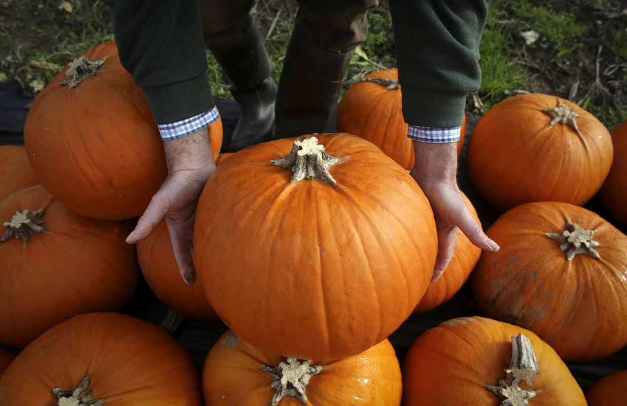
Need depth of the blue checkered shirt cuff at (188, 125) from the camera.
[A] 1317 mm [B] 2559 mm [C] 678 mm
C
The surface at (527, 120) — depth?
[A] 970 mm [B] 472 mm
A
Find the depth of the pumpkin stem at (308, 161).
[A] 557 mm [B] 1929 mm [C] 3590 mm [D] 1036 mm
A
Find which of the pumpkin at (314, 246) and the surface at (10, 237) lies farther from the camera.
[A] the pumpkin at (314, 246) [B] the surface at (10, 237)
B
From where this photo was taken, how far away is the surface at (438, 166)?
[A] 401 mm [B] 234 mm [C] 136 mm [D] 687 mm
D
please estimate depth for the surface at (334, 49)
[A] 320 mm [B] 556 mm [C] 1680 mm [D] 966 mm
D
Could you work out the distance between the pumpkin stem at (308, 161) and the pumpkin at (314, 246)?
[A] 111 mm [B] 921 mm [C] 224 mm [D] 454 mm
A
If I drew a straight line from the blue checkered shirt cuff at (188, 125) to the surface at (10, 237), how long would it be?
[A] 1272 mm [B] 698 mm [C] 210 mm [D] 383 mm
D
